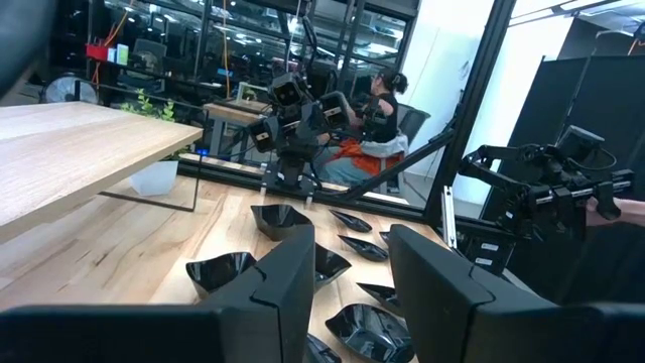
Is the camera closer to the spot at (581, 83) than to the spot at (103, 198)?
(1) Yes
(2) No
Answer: (2)
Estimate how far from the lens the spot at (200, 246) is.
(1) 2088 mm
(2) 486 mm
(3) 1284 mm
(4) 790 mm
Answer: (2)
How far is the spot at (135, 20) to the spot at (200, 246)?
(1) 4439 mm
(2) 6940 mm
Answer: (1)
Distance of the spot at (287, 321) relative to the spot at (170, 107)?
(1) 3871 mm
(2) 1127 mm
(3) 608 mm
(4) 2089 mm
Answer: (3)
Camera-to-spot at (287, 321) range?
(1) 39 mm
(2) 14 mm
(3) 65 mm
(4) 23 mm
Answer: (3)
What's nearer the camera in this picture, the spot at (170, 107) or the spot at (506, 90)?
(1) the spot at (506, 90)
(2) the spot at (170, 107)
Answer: (2)
